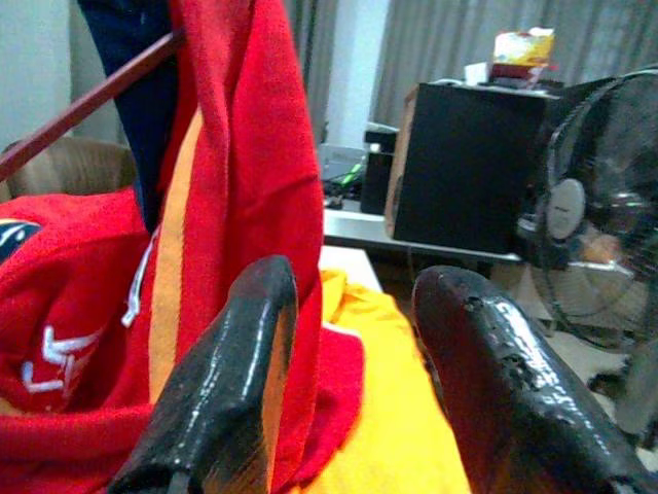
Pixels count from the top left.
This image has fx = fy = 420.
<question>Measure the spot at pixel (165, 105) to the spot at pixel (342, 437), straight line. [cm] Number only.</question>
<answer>24.6</answer>
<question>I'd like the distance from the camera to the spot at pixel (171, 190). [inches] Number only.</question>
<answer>8.7</answer>
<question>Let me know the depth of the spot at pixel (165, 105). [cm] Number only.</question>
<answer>23.1</answer>
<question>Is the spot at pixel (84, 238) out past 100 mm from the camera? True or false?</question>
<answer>True</answer>
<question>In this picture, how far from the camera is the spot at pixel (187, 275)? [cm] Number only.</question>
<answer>21.6</answer>
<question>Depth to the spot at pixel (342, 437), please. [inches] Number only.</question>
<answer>11.5</answer>
